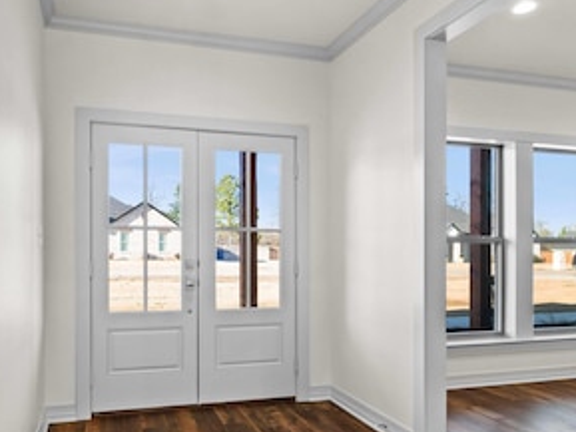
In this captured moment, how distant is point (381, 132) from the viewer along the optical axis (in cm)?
338

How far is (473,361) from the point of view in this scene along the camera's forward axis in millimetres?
4568

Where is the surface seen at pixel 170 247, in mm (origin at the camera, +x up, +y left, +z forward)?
(-242, 900, 3590)

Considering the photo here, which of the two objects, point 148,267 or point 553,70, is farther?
point 553,70

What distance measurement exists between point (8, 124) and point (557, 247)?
4.97 metres

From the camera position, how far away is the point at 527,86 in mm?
4865

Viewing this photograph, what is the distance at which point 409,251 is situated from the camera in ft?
10.1

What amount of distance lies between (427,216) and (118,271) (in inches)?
83.7

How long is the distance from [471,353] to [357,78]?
261cm

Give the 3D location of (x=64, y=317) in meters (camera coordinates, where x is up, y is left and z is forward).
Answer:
(-0.72, 1.58, 3.26)

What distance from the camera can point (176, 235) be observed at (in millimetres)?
3605

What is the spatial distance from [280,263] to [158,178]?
3.80 ft

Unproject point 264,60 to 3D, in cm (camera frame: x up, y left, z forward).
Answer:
(120, 22, 389)

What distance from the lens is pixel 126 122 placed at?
3469 millimetres

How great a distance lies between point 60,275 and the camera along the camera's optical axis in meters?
3.27

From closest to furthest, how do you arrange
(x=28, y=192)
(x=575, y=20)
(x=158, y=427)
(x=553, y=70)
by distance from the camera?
(x=28, y=192) < (x=158, y=427) < (x=575, y=20) < (x=553, y=70)

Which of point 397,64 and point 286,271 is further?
point 286,271

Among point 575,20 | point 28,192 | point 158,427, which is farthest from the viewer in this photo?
point 575,20

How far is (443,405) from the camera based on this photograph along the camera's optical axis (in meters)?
2.94

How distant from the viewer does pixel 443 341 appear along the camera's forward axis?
2.94 m

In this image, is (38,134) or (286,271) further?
(286,271)

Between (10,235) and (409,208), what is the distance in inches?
86.1

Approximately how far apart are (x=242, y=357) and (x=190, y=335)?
0.45 m
